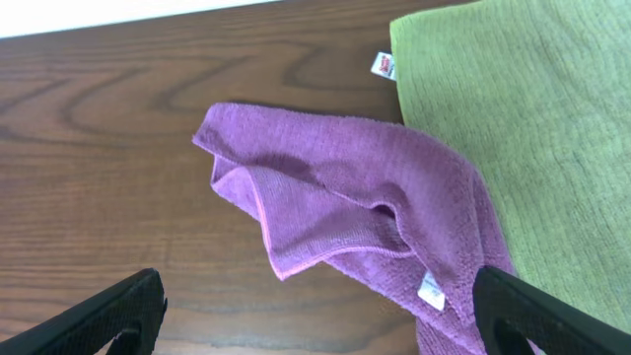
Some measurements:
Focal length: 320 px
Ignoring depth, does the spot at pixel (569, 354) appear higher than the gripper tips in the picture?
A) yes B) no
B
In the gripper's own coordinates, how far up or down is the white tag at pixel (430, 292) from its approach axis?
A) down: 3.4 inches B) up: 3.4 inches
A
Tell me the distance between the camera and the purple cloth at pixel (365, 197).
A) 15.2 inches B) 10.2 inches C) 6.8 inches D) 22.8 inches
B
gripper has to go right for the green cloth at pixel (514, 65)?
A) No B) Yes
B
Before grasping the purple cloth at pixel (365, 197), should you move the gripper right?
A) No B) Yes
B
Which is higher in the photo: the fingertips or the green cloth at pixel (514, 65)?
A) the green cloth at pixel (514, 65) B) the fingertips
A
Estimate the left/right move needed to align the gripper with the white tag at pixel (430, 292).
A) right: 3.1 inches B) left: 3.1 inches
A
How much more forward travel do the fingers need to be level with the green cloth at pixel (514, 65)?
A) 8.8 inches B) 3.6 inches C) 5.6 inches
A
